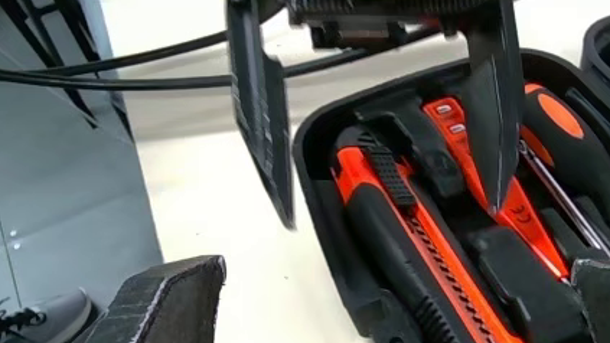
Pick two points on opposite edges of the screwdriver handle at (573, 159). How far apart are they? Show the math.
Real span ≈ 2.4 cm
Endpoints: (556, 176), (597, 137)
Span in the image = √((597 − 556)² + (176 − 137)²) = 57 px
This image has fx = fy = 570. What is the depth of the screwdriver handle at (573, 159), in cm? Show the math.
Depth = focal length × real span ÷ span in the image = 570 × 2.4 ÷ 57 = 24.0 cm
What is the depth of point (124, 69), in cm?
33.1
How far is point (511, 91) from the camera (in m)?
0.20
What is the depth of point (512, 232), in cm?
22.0
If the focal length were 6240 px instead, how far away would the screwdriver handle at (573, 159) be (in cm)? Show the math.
Depth = focal length × real span ÷ span in the image = 6240 × 2.4 ÷ 57 = 262.7 cm
